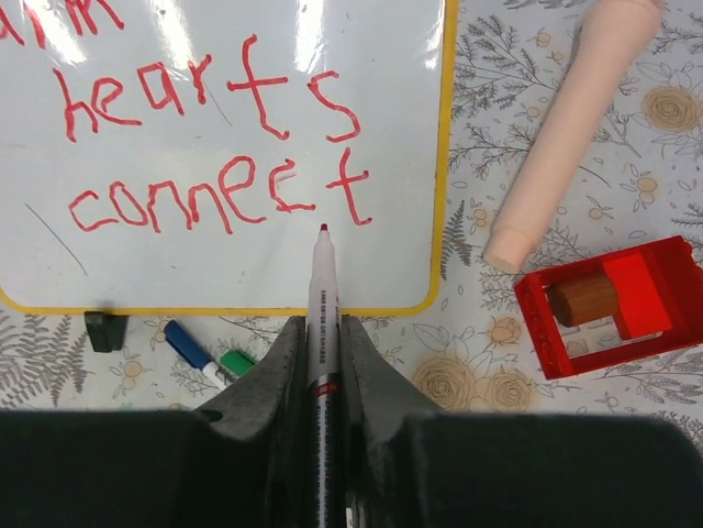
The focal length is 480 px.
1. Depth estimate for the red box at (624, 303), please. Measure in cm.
~30.0 centimeters
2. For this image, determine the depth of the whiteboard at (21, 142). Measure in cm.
~25.6 centimeters
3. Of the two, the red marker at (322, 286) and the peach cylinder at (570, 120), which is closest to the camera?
the red marker
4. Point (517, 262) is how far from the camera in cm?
~30.5 centimeters
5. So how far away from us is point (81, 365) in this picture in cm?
~32.7 centimeters
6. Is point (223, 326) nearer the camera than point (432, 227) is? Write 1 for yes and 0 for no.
0
